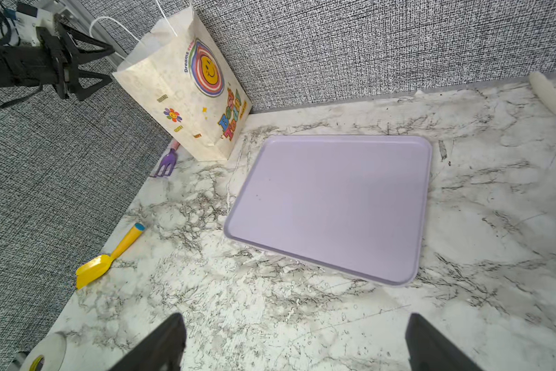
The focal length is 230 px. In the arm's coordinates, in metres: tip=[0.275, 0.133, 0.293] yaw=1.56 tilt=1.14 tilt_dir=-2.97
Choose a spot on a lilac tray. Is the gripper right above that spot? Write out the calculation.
Lilac tray: at (329, 206)
Going straight down, the gripper lands at: (372, 362)
Offset right in the image ≈ -0.036 m
Offset up in the image ≈ 0.235 m
Image right, in the arm's axes = (cos(yaw), sin(yaw)) = (cos(1.56), sin(1.56)) = (0.011, 1.000)
Image up, in the arm's axes = (-sin(yaw), cos(yaw)) = (-1.000, 0.011)
Move = offset right × image right + offset up × image up = -0.036 × (0.011, 1.000) + 0.235 × (-1.000, 0.011) = (-0.235, -0.033) m
Target = tip + move = (0.275, 0.133) + (-0.235, -0.033) = (0.040, 0.100) m
Length of the move = √((-0.235)² + (-0.033)²) = 0.237 m
Lined up (within 0.02 m)? 0.237 ≥ 0.02, so no
